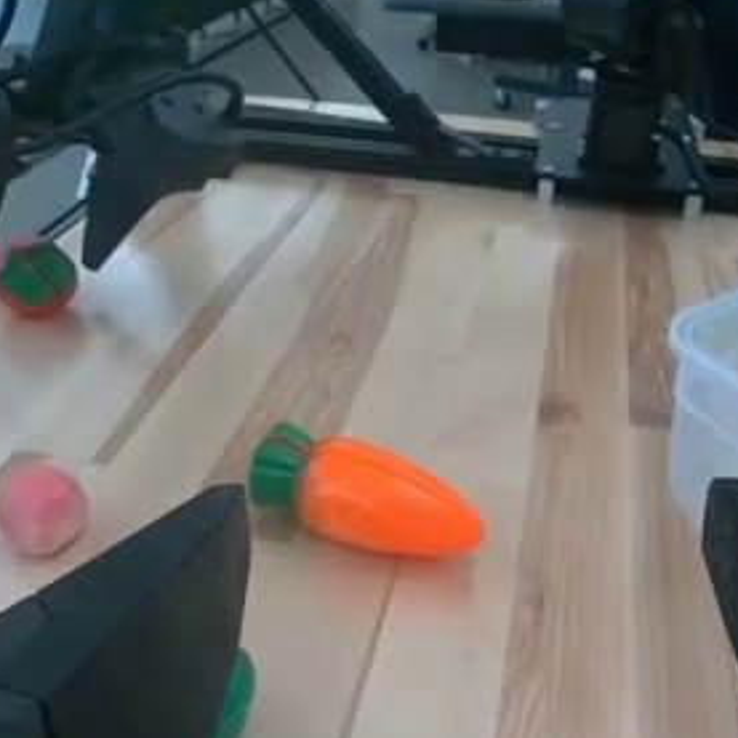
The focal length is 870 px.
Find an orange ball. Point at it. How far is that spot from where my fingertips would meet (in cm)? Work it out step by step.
Where the fingertips would meet: at (480, 512), depth ≈ 10.9 cm
Orange ball: at (41, 496), depth ≈ 31.8 cm
Forward = object depth - fingertip depth = 31.8 - 10.9 = 20.9 cm
Right of the fingertips ≈ -14.1 cm
Down from the fingertips ≈ 3.0 cm
Total distance = √(forward² + right² + down²) = √(20.9² + (-14.1)² + 3.0²) = 25.4 cm
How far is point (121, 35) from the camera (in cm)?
39.5
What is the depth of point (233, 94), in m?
0.424
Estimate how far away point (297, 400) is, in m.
0.416
